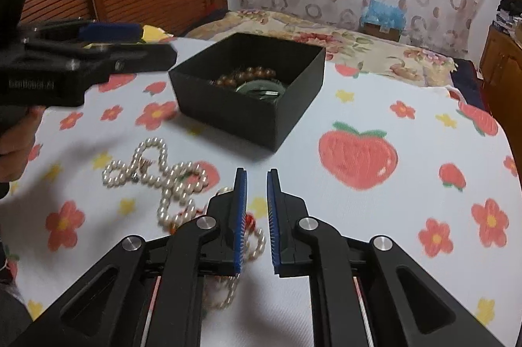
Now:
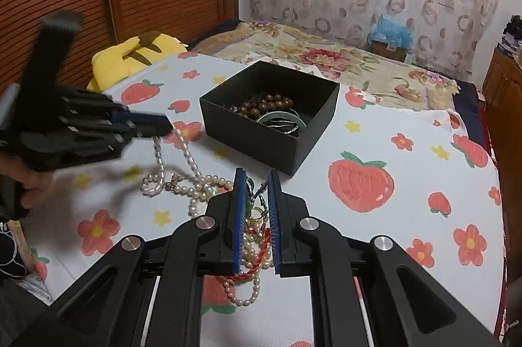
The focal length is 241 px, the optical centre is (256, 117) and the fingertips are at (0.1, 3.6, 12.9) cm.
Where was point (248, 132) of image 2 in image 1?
[223, 104]
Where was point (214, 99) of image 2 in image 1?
[186, 71]
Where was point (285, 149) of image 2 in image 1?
[264, 120]
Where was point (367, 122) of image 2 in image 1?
[361, 91]
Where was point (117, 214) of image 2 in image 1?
[83, 205]
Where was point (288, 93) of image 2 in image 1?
[271, 65]
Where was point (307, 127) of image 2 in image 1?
[287, 90]
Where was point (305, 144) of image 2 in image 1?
[286, 111]
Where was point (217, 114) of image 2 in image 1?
[190, 87]
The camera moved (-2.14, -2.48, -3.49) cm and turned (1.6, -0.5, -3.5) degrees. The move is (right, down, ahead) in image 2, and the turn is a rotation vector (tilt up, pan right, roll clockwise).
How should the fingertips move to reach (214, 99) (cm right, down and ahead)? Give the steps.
Match in image 1: (186, 71)
Lens distortion: small
With the camera's turn undone = (186, 71) rotated by (-1.6, 0.5, 3.5) degrees = (191, 74)
Shift in y = 74 - 99 = -25 px
Pixels from centre = 74 - 117 = -43 px
Depth = (focal length * move down - pixels from centre * move ahead) / shift = (241 * (-2.48) - (-43) * (-3.49)) / (-25) = (-597.68 - 150.07) / (-25) = -747.75 / (-25) = 29.9 cm
Right of the camera ~ -5.4 cm
Down from the camera ~ -2.3 cm
Offset = (right, down, depth) - fingertips = (-5.4, -2.3, 29.9) - (0.1, 3.6, 12.9) = (-5.5, -5.9, 17.0) cm
Between the fingers? no
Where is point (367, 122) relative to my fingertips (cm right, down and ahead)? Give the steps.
Match in image 1: (361, 91)
Lens distortion: too large to triangulate
Depth by eye ~ 32.4 cm
Right of the camera ~ 16.1 cm
Down from the camera ~ 0.7 cm
Offset = (right, down, depth) - fingertips = (16.1, 0.7, 32.4) - (0.1, 3.6, 12.9) = (16.0, -2.9, 19.5) cm
Between the fingers? no
